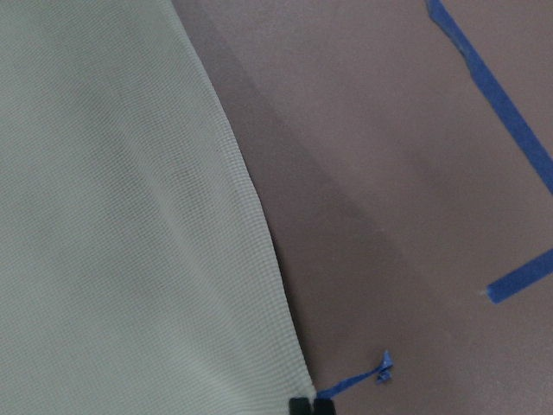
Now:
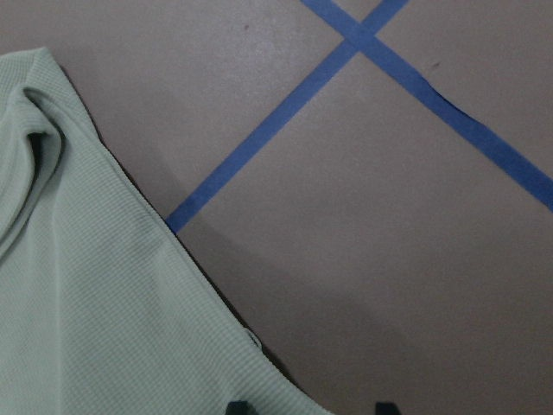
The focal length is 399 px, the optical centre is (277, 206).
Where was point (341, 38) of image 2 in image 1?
out of view
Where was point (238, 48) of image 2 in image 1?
out of view
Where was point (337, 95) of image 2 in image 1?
out of view
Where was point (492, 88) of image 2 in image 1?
out of view
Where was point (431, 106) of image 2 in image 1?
out of view
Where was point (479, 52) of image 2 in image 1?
out of view
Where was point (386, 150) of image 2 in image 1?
out of view
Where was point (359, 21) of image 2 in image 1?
out of view
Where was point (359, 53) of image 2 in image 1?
out of view
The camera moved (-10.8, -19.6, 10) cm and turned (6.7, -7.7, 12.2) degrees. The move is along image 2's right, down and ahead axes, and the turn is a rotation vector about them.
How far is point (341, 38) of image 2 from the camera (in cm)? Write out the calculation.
In image 1: out of view, so can't triangulate
Depth by eye ≈ 20.0 cm
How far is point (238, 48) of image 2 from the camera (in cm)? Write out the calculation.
In image 1: out of view, so can't triangulate
Depth by eye ≈ 21.6 cm
